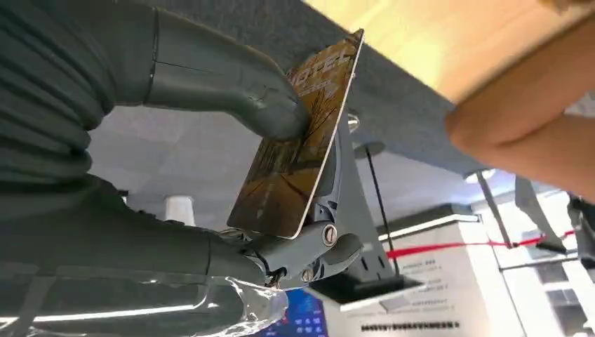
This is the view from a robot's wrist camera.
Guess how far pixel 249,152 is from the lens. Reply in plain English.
Seen from the camera, pixel 249,152 lies at a depth of 2173 mm.
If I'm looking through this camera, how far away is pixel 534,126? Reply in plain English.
Along the camera's viewing axis, pixel 534,126 is 392 mm out.
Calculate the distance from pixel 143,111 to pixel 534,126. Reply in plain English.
The direct distance between pixel 143,111 and pixel 534,126 works out to 1625 mm.
